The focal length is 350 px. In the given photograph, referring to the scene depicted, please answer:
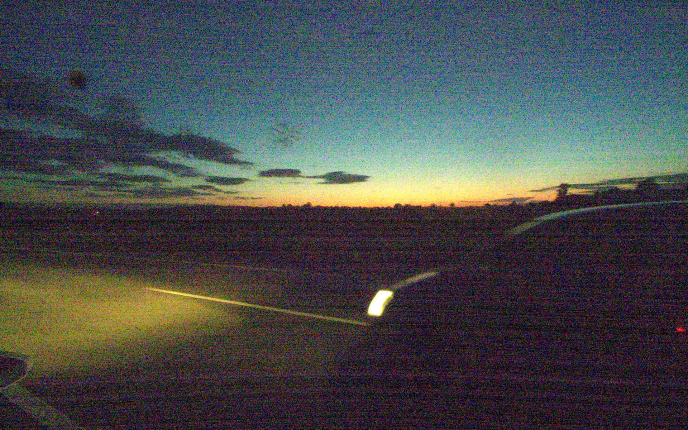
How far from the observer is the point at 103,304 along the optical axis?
21.6 ft

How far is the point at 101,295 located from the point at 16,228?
4301cm

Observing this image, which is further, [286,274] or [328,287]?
[286,274]

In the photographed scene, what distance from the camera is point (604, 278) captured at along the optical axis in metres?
2.41

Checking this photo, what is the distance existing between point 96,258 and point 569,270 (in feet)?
58.4

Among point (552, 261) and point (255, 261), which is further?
point (255, 261)

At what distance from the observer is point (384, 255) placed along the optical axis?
1431 cm

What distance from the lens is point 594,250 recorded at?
247 cm

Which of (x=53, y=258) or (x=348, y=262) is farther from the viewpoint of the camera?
(x=53, y=258)

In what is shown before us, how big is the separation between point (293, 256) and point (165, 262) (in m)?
5.09

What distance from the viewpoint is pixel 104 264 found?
13009mm

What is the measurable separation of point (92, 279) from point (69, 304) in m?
3.24

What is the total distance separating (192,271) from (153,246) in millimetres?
13718

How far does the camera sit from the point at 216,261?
13.6 metres

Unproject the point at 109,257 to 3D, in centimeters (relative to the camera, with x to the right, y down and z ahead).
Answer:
(-1035, 153, 1550)

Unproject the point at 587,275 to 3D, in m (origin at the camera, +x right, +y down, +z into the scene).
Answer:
(1.61, 0.34, 2.33)

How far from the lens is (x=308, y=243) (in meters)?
16.2

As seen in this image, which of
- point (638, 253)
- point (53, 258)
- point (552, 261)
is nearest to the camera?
point (638, 253)

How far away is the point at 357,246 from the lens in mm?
15086

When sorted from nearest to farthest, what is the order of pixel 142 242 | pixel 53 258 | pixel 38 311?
pixel 38 311, pixel 53 258, pixel 142 242

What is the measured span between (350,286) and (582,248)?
19.6 feet

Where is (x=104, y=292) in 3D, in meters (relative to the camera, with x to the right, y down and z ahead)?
(-5.27, 1.49, 7.73)

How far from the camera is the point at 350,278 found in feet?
31.0
